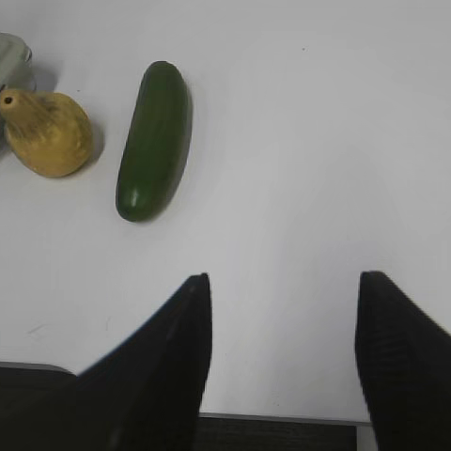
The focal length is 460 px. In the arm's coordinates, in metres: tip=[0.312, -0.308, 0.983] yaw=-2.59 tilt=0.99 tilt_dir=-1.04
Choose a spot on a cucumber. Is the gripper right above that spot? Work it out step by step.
Cucumber: at (154, 141)
Where the gripper would land: (270, 426)
Gap right in the image ≈ -0.100 m
Gap up in the image ≈ 0.220 m
Image right, in the arm's axes = (cos(yaw), sin(yaw)) = (cos(-2.59), sin(-2.59)) = (-0.852, -0.524)
Image up, in the arm's axes = (-sin(yaw), cos(yaw)) = (0.524, -0.852)
Move = gap right × image right + gap up × image up = -0.100 × (-0.852, -0.524) + 0.220 × (0.524, -0.852) = (0.200, -0.135) m
Goal = tip + move = (0.312, -0.308) + (0.200, -0.135) = (0.512, -0.443) m
Length of the move = √(0.200² + (-0.135)²) = 0.241 m
Lined up (within 0.02 m)? 0.241 ≥ 0.02, so no
